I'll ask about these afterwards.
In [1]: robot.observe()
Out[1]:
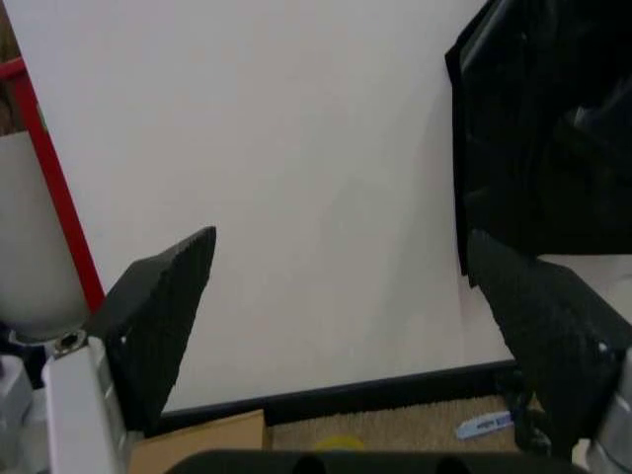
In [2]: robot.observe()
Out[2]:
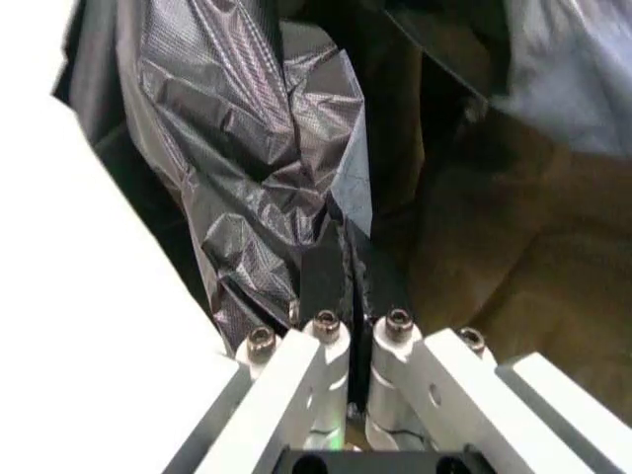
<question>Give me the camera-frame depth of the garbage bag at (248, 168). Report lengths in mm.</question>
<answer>145</answer>
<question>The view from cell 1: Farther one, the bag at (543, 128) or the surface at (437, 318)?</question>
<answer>surface at (437, 318)</answer>
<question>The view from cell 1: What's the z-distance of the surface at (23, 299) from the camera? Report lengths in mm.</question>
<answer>767</answer>
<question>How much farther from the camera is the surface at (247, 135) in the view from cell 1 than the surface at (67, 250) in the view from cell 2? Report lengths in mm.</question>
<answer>236</answer>
